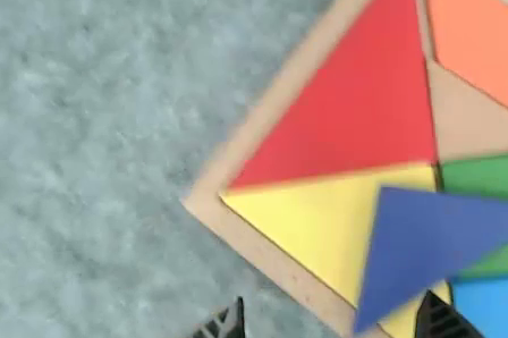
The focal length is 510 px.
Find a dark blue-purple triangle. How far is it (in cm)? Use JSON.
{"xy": [435, 238], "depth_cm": 15.3}
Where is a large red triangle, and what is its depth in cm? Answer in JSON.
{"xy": [373, 96], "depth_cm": 16.3}
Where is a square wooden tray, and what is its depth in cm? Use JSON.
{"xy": [294, 87], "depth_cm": 16.9}
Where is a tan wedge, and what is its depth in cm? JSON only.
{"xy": [470, 125], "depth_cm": 15.8}
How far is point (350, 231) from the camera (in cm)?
16.3
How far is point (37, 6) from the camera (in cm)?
19.8
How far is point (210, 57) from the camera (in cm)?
18.3
